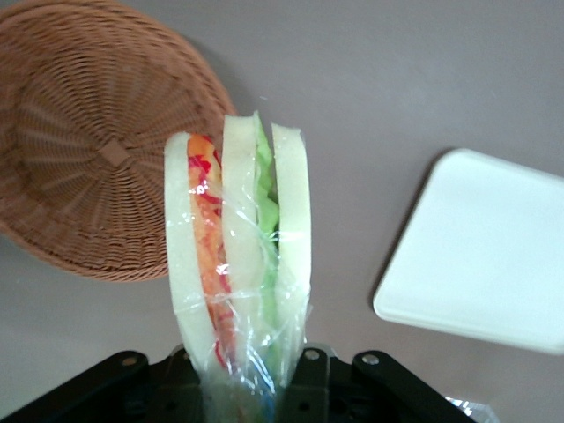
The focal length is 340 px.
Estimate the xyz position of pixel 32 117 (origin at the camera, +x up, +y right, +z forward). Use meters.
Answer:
(0.107, -0.274, 0.368)

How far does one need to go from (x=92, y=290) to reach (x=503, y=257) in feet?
1.931

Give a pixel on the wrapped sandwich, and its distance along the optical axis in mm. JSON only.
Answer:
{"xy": [237, 256], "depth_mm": 106}

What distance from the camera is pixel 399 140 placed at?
0.415 meters

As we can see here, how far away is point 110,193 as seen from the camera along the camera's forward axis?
40.5cm

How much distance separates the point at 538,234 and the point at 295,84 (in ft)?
1.323

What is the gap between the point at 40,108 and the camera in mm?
365

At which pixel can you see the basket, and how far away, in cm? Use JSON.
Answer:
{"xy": [89, 159], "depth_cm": 38.8}

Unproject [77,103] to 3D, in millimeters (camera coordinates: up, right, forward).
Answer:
(121, -221, 364)

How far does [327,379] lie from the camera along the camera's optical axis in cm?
10.2

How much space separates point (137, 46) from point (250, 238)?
318mm

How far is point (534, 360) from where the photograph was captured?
0.588 m

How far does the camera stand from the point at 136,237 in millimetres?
431

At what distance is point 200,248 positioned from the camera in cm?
10.6

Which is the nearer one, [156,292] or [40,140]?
[40,140]

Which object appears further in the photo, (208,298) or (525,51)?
(525,51)

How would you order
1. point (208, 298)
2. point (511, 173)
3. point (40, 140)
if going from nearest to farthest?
1. point (208, 298)
2. point (40, 140)
3. point (511, 173)

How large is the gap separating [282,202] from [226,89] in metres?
0.308

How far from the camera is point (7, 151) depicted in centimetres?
37.4
